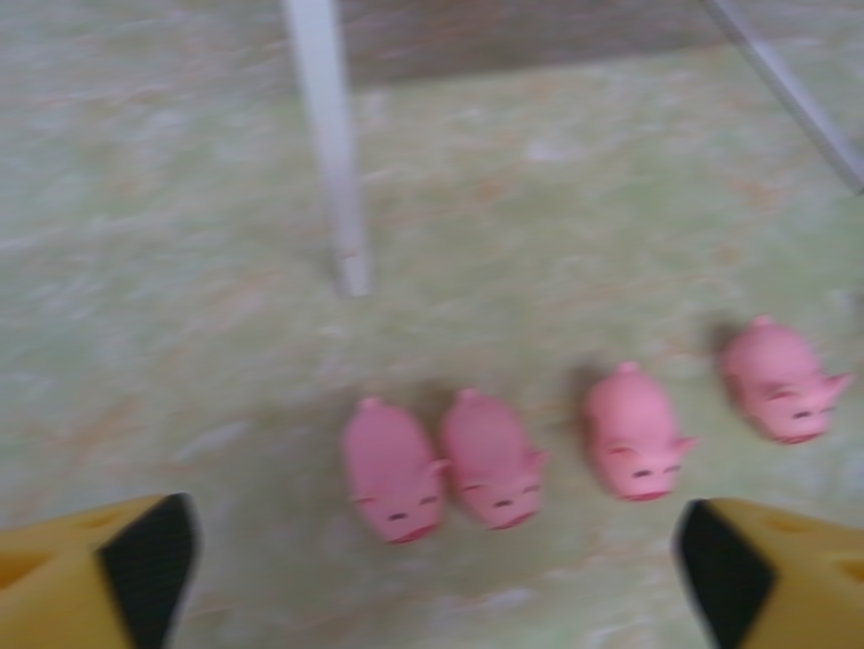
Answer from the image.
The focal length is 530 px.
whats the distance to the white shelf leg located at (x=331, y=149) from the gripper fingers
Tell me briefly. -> 11.3cm in a straight line.
